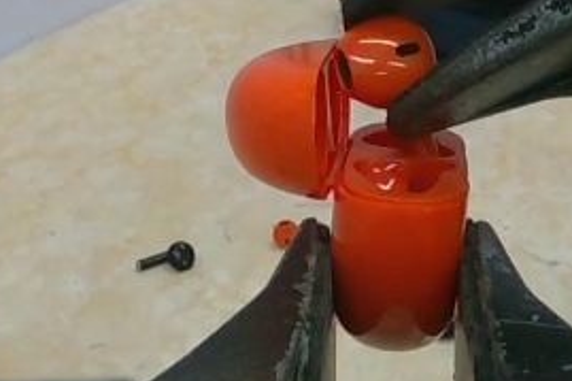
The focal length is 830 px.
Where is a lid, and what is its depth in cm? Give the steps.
Position in the image: (286, 101)
Endpoints: (287, 47), (287, 190)
Size in the image = 190 - 47 = 143 px
True size ≈ 2.2 cm
Distance from the camera = focal length × true size / size in the image = 830 × 2.2 / 143 = 12.8 cm
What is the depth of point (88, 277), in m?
0.465
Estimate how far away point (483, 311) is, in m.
0.102
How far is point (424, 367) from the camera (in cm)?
40.1
